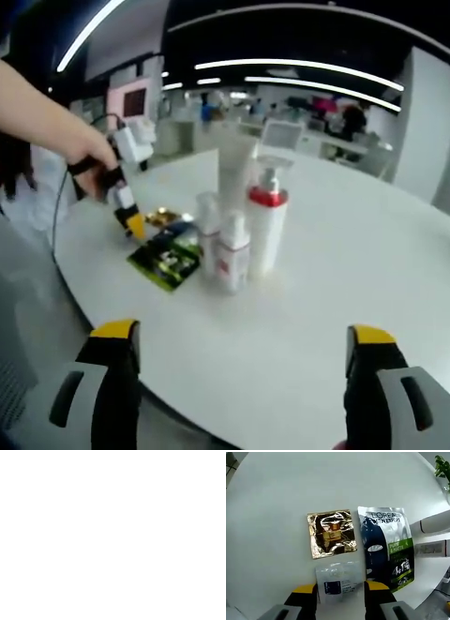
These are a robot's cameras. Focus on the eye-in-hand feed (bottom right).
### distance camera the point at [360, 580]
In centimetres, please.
12.9 centimetres or so.

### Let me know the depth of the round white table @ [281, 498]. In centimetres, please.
I'd estimate 13.1 centimetres.

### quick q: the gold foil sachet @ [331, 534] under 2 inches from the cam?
no

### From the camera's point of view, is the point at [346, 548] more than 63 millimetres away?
yes

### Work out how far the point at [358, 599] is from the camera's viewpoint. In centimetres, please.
Roughly 12.4 centimetres from the viewpoint.

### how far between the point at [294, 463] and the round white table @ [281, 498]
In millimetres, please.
99 millimetres

